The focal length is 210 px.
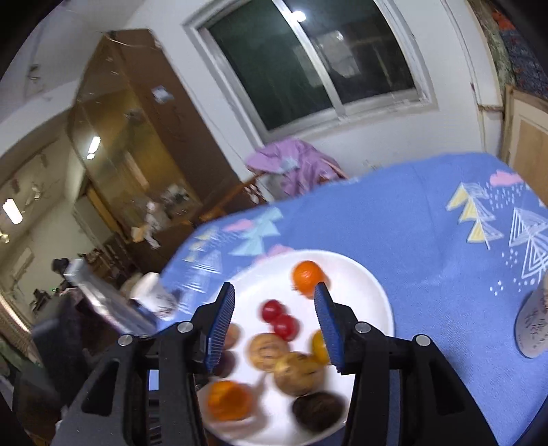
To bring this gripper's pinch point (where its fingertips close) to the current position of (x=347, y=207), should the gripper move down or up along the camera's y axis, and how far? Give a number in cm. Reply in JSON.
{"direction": "up", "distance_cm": 8.6}

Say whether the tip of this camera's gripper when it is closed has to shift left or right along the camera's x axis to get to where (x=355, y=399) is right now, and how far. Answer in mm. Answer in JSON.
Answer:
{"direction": "right", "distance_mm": 22}

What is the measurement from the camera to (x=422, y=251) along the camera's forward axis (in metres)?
0.227

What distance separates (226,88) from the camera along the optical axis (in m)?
1.100

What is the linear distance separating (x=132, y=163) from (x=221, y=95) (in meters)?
0.751

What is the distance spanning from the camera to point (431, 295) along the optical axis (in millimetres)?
180

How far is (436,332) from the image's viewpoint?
0.148 meters

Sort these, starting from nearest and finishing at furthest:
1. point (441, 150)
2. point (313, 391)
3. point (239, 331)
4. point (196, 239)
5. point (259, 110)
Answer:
point (313, 391) → point (239, 331) → point (196, 239) → point (441, 150) → point (259, 110)

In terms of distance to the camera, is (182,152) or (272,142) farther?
(272,142)

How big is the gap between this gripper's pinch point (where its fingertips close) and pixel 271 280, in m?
0.178

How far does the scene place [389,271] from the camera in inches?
9.25

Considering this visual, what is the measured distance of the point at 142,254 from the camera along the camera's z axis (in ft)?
4.854

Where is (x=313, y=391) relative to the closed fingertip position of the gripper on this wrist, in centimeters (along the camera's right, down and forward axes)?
(3.4, 10.8, 2.3)

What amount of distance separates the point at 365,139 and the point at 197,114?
1.064m

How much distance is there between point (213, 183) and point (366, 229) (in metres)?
1.122

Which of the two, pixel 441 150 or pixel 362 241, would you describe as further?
pixel 441 150

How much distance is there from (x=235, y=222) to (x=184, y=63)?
4.129 feet

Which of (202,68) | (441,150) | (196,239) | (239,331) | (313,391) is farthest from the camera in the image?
(202,68)

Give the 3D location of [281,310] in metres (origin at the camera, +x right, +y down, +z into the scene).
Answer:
(0.007, 0.093, 0.243)

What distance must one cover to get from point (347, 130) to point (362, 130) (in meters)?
0.087

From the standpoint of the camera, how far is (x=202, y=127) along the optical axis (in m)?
1.195

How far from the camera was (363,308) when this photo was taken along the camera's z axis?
0.201 metres

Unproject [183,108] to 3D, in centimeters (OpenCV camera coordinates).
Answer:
(-57.3, -77.9, 106.0)

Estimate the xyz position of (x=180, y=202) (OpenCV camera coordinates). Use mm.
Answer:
(-692, -227, 1415)

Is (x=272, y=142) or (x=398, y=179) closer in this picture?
(x=398, y=179)

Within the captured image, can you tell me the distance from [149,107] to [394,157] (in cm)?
140.5

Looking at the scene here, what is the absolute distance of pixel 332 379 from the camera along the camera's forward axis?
16.3 cm
